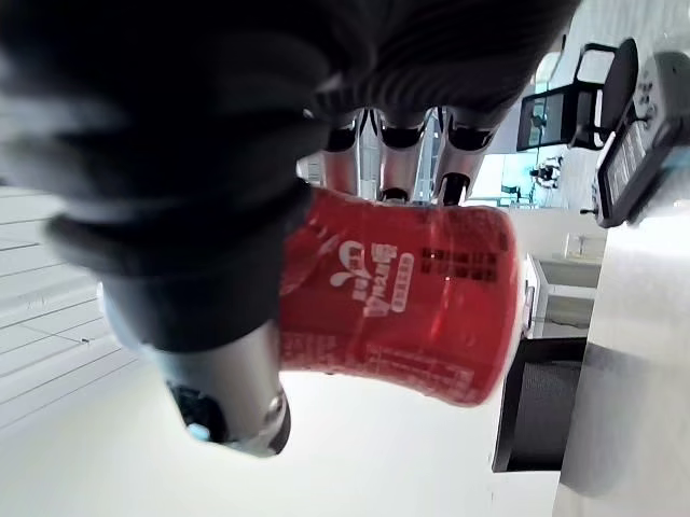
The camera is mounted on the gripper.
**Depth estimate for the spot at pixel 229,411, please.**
72 millimetres

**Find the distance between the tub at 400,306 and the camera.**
91 millimetres

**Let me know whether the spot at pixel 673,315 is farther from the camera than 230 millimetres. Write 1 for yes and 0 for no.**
1

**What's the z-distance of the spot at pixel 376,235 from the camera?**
94 millimetres

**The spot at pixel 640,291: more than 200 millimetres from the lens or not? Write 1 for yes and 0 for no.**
1

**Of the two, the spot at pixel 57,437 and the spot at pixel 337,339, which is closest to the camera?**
the spot at pixel 337,339

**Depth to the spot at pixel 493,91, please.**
81 millimetres

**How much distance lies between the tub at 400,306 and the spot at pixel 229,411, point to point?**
50 millimetres

